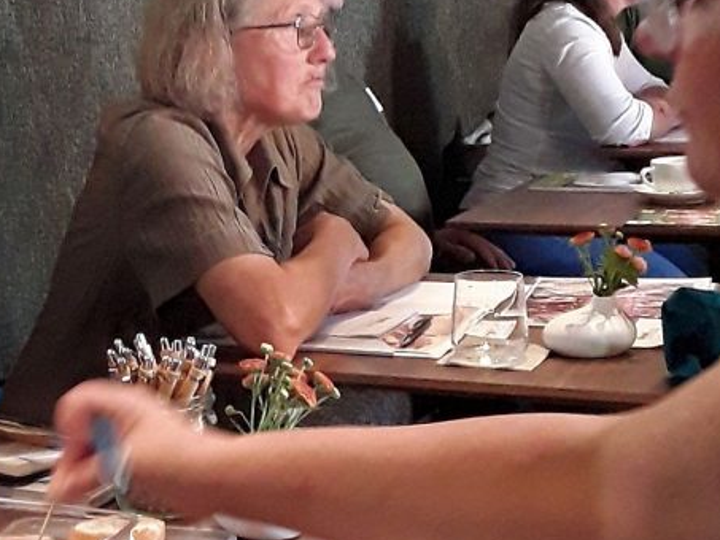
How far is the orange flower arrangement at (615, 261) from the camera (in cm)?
226.0
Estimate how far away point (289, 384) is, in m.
1.506
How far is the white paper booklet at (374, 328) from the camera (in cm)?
237.9
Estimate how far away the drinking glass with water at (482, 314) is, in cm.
220.3
